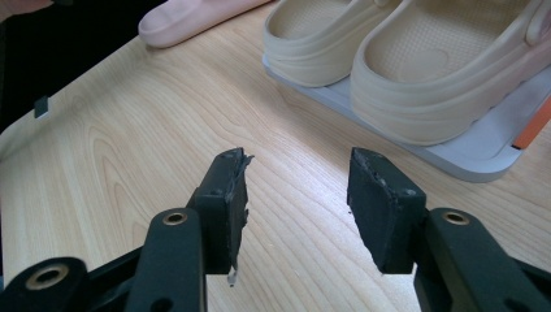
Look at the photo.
Give me the depth of the clogs at x=403, y=59. Use inches.
Answer: 8.1 in.
Give me the depth of pixel x=251, y=248. Use inches.
Answer: 8.0 in.
Give me the depth of pixel x=317, y=168. Use inches.
Answer: 8.8 in.
